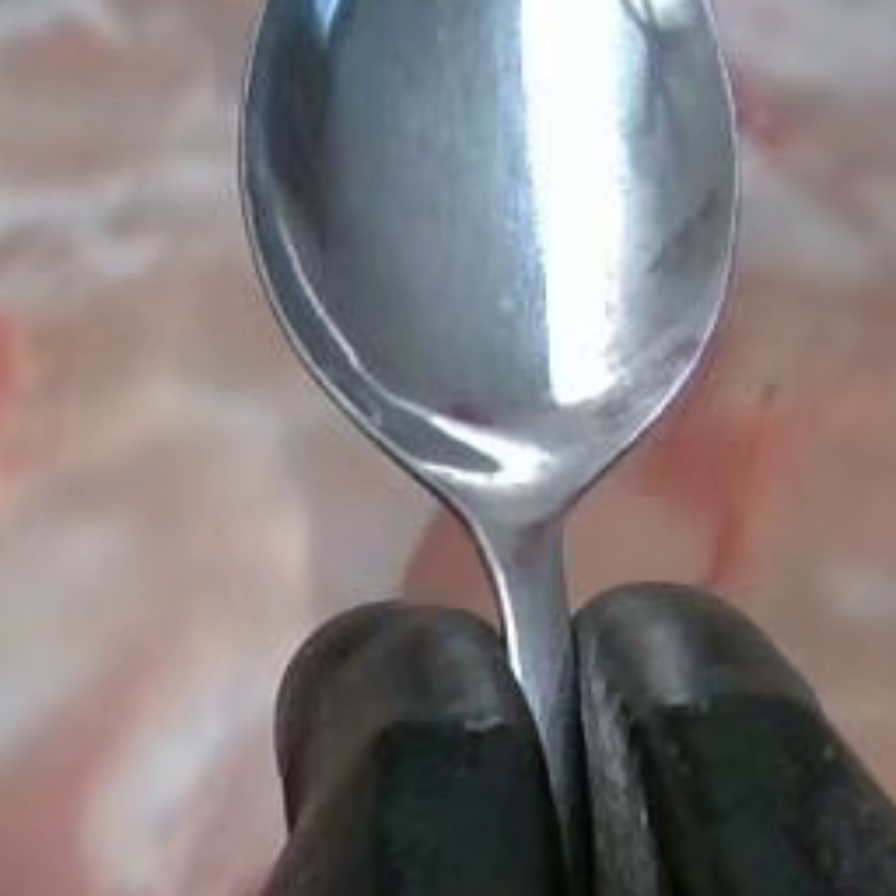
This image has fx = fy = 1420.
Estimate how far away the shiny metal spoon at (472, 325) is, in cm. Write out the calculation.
Real size ~ 3.5 cm
Edge pixels: (281, 325), (715, 325)
Size in pixels = 715 - 281 = 434 px
Distance = focal length * real size / size in pixels = 1420 * 3.5 / 434 = 11.5 cm
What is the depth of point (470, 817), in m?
0.07
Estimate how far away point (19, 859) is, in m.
0.17
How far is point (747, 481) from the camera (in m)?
0.22
